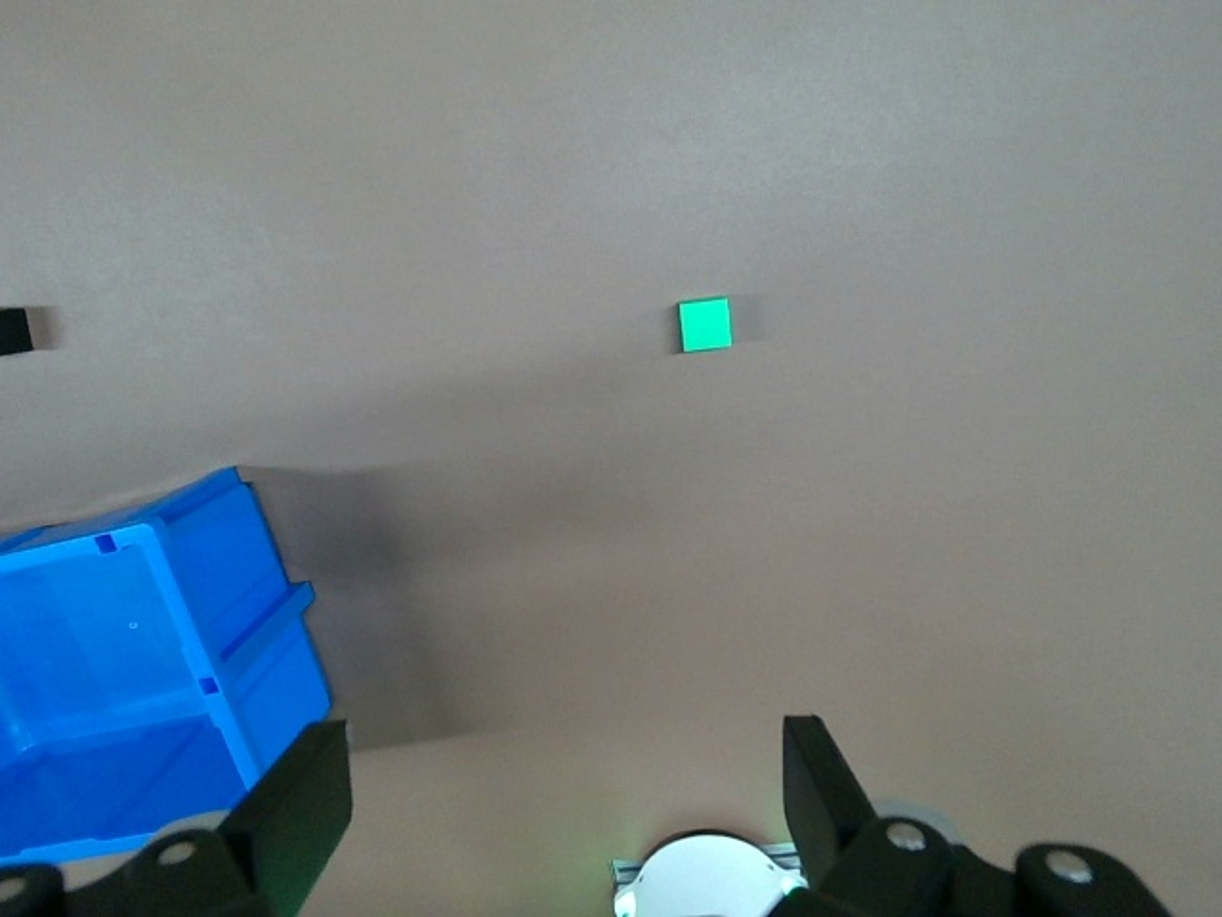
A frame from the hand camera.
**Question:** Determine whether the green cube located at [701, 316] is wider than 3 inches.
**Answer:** No.

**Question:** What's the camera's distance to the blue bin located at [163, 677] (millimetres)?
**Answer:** 679

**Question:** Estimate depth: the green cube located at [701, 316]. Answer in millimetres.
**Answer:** 540

